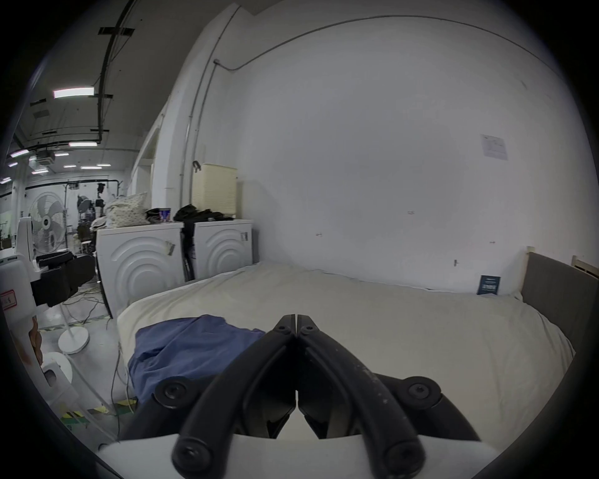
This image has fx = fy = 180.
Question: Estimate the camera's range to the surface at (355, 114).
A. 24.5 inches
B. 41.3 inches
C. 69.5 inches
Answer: B. 41.3 inches

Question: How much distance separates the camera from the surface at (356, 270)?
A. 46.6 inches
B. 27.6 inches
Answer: A. 46.6 inches

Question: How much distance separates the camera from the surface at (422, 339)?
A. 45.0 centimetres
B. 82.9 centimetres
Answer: A. 45.0 centimetres

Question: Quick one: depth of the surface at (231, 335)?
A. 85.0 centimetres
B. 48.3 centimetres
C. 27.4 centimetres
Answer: B. 48.3 centimetres

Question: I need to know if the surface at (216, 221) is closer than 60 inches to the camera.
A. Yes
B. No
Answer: A. Yes

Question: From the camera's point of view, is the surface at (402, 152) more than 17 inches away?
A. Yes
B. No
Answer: A. Yes

